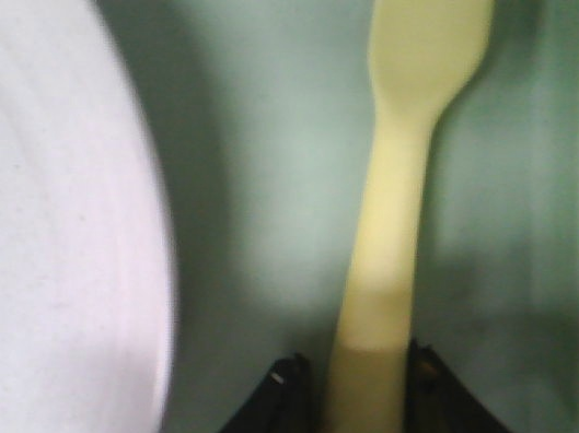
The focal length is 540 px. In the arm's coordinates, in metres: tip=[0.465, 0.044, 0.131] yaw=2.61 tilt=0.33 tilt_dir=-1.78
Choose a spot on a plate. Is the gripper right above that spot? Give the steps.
Plate: at (84, 272)
Where the gripper would land: (359, 397)
Error right in the picture ~ -0.061 m
Error up in the picture ~ 0.028 m
Picture right, in the arm's axes = (cos(yaw), sin(yaw)) = (cos(2.61), sin(2.61)) = (-0.862, 0.507)
Picture up, in the arm's axes = (-sin(yaw), cos(yaw)) = (-0.507, -0.862)
Move = error right * picture right + error up * picture up = -0.061 * (-0.862, 0.507) + 0.028 * (-0.507, -0.862) = (0.038, -0.055) m
New position = tip + move = (0.465, 0.044) + (0.038, -0.055) = (0.503, -0.011) m
Distance to move = sqrt(0.038**2 + (-0.055)**2) = 0.067 m
Lined up (within 0.02 m)? 0.067 >= 0.02, so no
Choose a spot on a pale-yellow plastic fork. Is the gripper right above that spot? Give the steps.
Pale-yellow plastic fork: at (428, 44)
Where the gripper would land: (359, 397)
Error right in the picture ~ 0.015 m
Error up in the picture ~ 0.074 m
Picture right, in the arm's axes = (cos(yaw), sin(yaw)) = (cos(2.61), sin(2.61)) = (-0.862, 0.507)
Picture up, in the arm's axes = (-sin(yaw), cos(yaw)) = (-0.507, -0.862)
Move = error right * picture right + error up * picture up = 0.015 * (-0.862, 0.507) + 0.074 * (-0.507, -0.862) = (-0.050, -0.056) m
New position = tip + move = (0.465, 0.044) + (-0.050, -0.056) = (0.415, -0.012) m
Distance to move = sqrt((-0.050)**2 + (-0.056)**2) = 0.075 m
Lined up (within 0.02 m)? 0.075 >= 0.02, so no
